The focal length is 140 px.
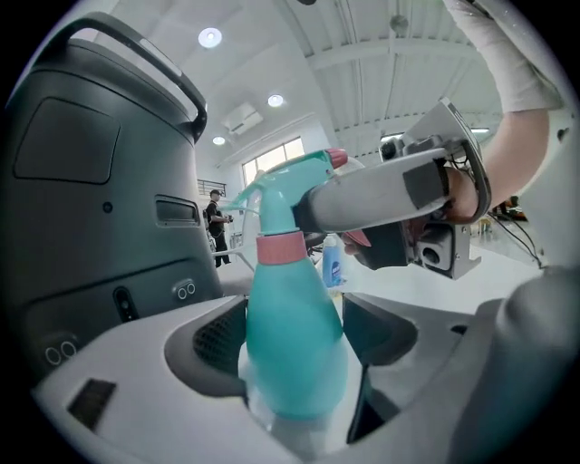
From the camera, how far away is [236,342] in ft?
0.27

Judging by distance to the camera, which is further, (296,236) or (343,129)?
(343,129)

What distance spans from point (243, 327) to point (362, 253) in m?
0.12

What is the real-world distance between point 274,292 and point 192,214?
0.31 metres

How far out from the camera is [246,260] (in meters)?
0.51

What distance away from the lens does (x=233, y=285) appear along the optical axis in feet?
1.76

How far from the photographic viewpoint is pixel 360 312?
8.0cm

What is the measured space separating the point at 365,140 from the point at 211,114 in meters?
4.78

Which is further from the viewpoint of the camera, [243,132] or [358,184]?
[243,132]

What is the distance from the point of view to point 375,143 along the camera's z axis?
3.12 metres

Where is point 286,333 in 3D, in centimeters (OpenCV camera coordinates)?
(-0.3, 7.1, 8.1)

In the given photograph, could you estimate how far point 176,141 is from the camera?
0.759 feet

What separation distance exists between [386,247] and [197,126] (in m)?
0.52

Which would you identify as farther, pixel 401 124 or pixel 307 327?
pixel 401 124

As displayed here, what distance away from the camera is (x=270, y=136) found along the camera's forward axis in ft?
14.75

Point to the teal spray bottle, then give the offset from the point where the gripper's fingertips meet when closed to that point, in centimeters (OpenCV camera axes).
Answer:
(294, 335), offset (-0.6, 1.9, -2.9)

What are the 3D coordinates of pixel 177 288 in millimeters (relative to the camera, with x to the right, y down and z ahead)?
(-209, 106, 196)

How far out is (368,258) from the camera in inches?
4.32
